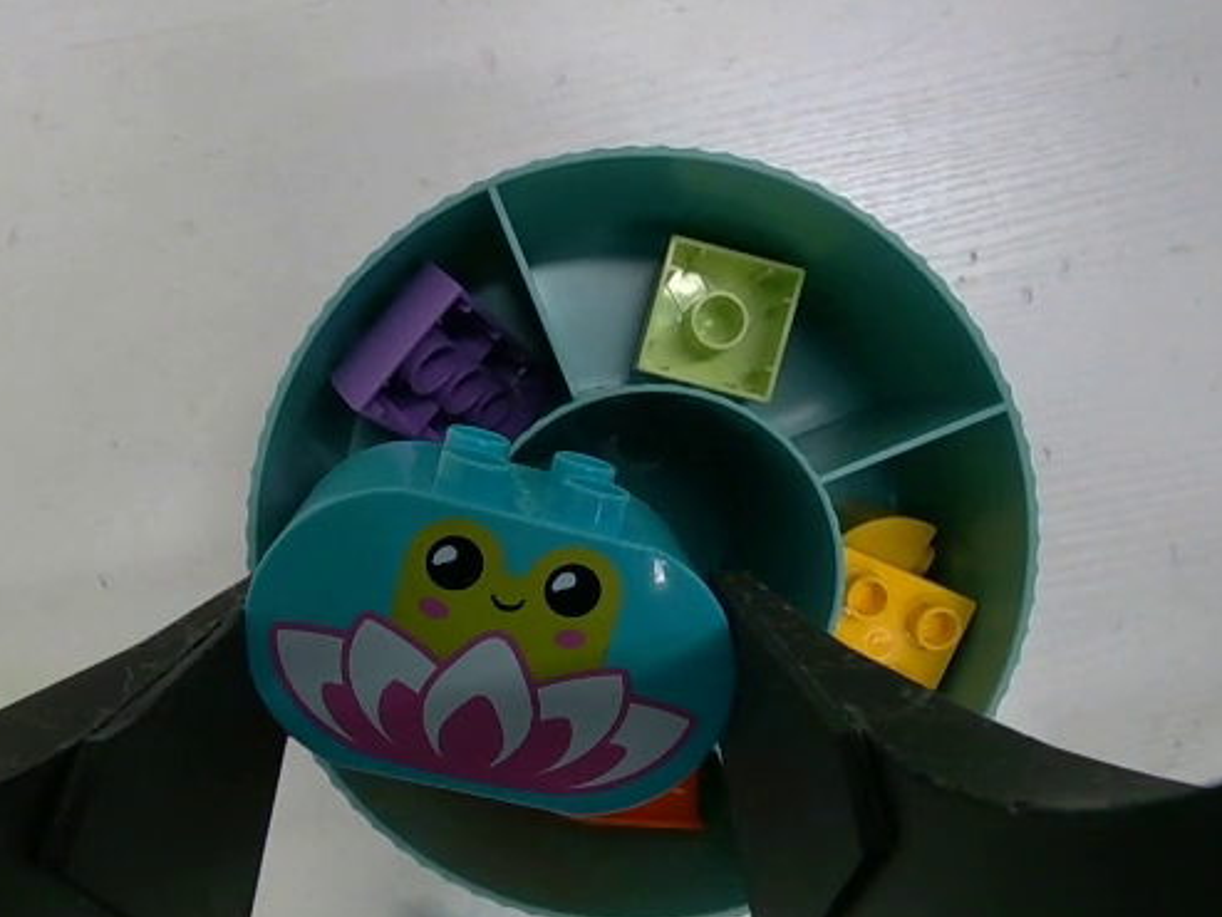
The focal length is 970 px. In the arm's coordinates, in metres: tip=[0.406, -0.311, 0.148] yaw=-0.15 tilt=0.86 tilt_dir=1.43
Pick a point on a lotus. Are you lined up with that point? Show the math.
Lotus: at (467, 717)
Going straight down, the gripper lands at: (499, 590)
Gap right in the image ≈ -0.003 m
Gap up in the image ≈ -0.013 m
Image right, in the arm's axes = (cos(yaw), sin(yaw)) = (cos(-0.15), sin(-0.15)) = (0.989, -0.149)
Image up, in the arm's axes = (-sin(yaw), cos(yaw)) = (0.149, 0.989)
Move = gap right × image right + gap up × image up = -0.003 × (0.989, -0.149) + (-0.013) × (0.149, 0.989) = (-0.005, -0.012) m
Goal = tip + move = (0.406, -0.311) + (-0.005, -0.012) = (0.401, -0.323) m
Distance to move = √((-0.005)² + (-0.012)²) = 0.013 m
Lined up (within 0.02 m)? 0.013 < 0.02, so yes
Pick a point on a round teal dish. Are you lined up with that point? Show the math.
Round teal dish: at (846, 390)
Going straight down, the gripper lands at: (499, 590)
Gap right in the image ≈ 0.079 m
Gap up in the image ≈ 0.036 m
Image right, in the arm's axes = (cos(yaw), sin(yaw)) = (cos(-0.15), sin(-0.15)) = (0.989, -0.149)
Image up, in the arm's axes = (-sin(yaw), cos(yaw)) = (0.149, 0.989)
Move = gap right × image right + gap up × image up = 0.079 × (0.989, -0.149) + 0.036 × (0.149, 0.989) = (0.083, 0.024) m
Goal = tip + move = (0.406, -0.311) + (0.083, 0.024) = (0.489, -0.287) m
Distance to move = √(0.083² + 0.024²) = 0.086 m
Lined up (within 0.02 m)? 0.086 ≥ 0.02, so no
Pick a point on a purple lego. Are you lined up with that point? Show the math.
Purple lego: at (435, 365)
Going straight down, the gripper lands at: (499, 590)
Gap right in the image ≈ -0.017 m
Gap up in the image ≈ 0.040 m
Image right, in the arm's axes = (cos(yaw), sin(yaw)) = (cos(-0.15), sin(-0.15)) = (0.989, -0.149)
Image up, in the arm's axes = (-sin(yaw), cos(yaw)) = (0.149, 0.989)
Move = gap right × image right + gap up × image up = -0.017 × (0.989, -0.149) + 0.040 × (0.149, 0.989) = (-0.011, 0.042) m
Goal = tip + move = (0.406, -0.311) + (-0.011, 0.042) = (0.395, -0.269) m
Distance to move = √((-0.011)² + 0.042²) = 0.043 m
Lined up (within 0.02 m)? 0.043 ≥ 0.02, so no
